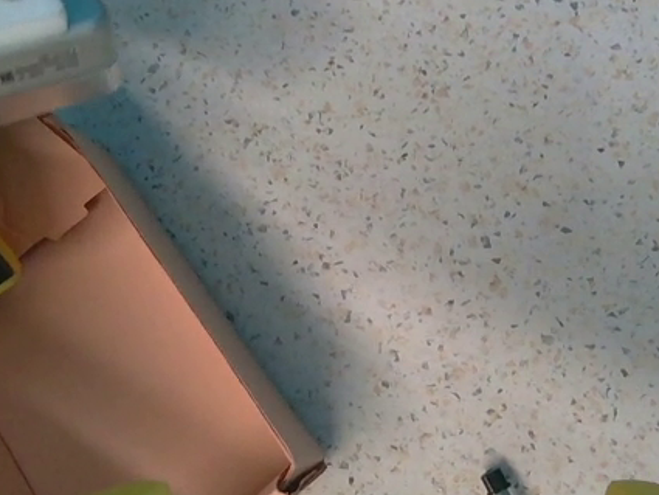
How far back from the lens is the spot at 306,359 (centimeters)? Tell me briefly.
From the lens, the spot at 306,359 is about 22.0 centimeters away.
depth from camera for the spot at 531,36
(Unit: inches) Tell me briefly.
The estimated depth of the spot at 531,36 from the camera is 9.0 inches.
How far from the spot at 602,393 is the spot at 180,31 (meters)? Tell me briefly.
The spot at 180,31 and the spot at 602,393 sit about 0.217 meters from each other.
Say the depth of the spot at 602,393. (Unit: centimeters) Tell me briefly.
In this image, the depth of the spot at 602,393 is roughly 19.5 centimeters.
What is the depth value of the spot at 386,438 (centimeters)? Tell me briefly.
The estimated depth of the spot at 386,438 from the camera is 20.8 centimeters.
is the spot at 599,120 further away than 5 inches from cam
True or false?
true
